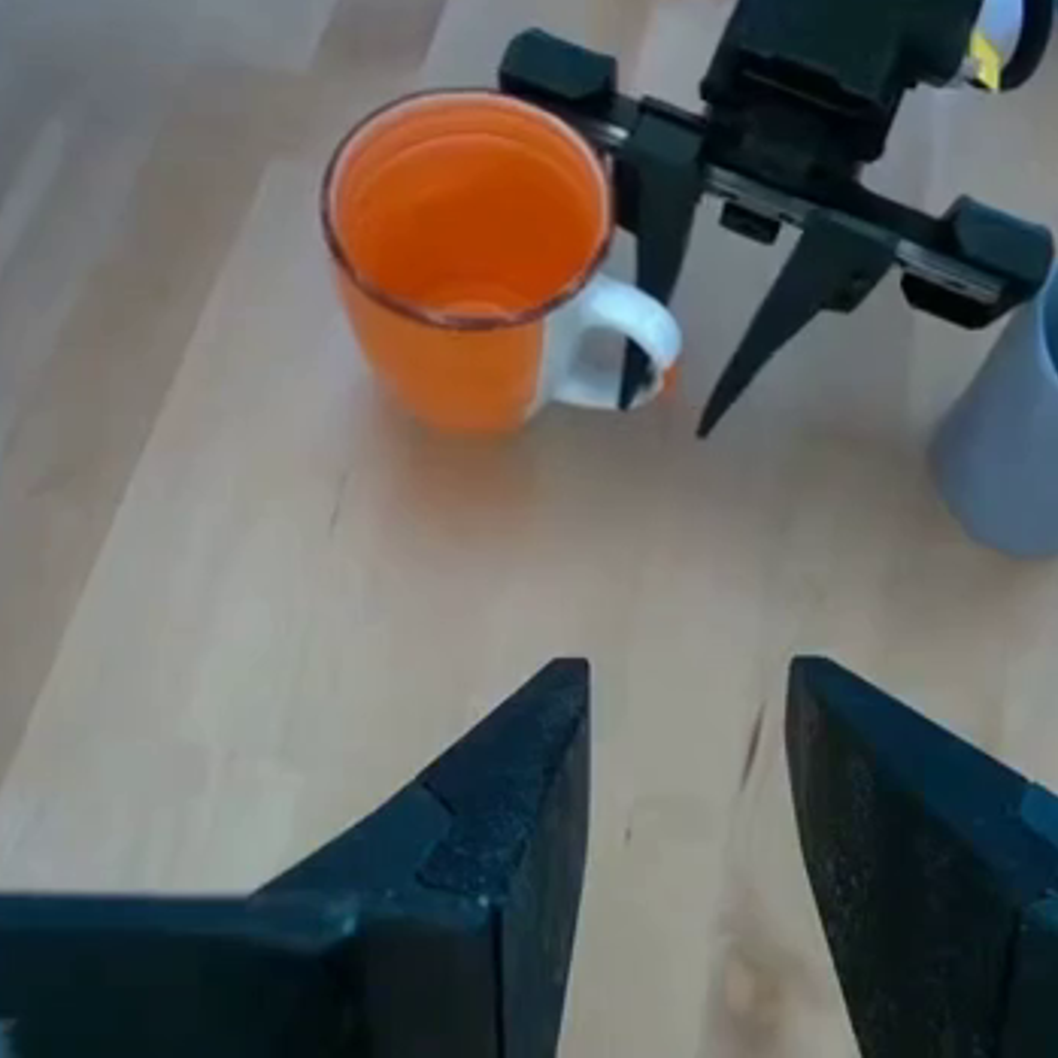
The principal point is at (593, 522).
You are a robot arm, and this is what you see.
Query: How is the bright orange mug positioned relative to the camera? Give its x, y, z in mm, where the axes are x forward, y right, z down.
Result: (323, -41, -110)
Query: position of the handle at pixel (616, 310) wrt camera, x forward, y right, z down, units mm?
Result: (309, 7, -67)
